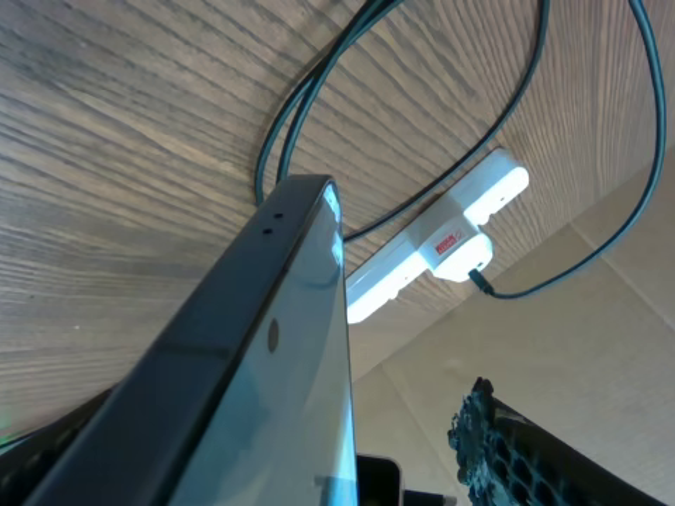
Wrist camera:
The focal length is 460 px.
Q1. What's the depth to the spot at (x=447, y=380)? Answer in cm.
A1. ~75.1 centimeters

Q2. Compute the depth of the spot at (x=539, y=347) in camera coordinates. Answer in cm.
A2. ~70.0 centimeters

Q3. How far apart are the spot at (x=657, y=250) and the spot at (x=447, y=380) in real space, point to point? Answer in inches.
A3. ~13.7 inches

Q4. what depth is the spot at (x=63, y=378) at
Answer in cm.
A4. ~30.1 centimeters

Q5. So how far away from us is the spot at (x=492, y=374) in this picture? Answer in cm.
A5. ~72.2 centimeters

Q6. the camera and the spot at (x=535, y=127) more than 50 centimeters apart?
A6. no

